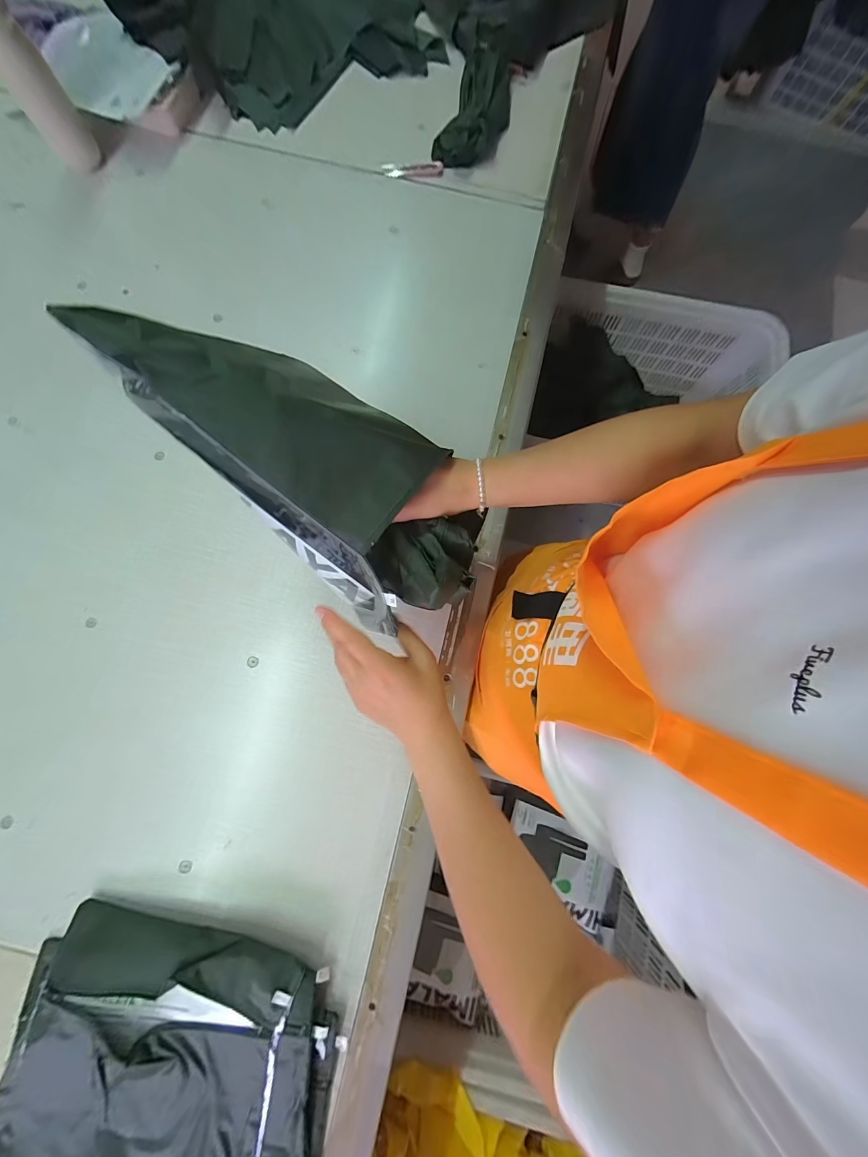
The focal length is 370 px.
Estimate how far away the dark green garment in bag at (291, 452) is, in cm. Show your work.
Opposite edges: (51, 307), (396, 637)
Real size ≈ 38.0 cm
Size in the image = √((396 − 51)² + (637 − 307)²) = 477 px
Depth = focal length × real size / size in the image = 370 × 38.0 / 477 = 29.5 cm
